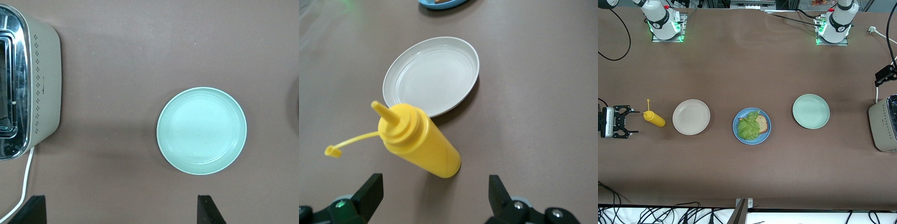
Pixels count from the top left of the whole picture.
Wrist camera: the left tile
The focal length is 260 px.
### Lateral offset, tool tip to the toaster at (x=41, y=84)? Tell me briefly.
Looks like 16.0 cm to the left.

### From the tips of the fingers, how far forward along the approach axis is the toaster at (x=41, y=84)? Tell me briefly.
Something like 28.9 cm.

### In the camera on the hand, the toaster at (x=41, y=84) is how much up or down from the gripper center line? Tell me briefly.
Roughly 7.1 cm up.

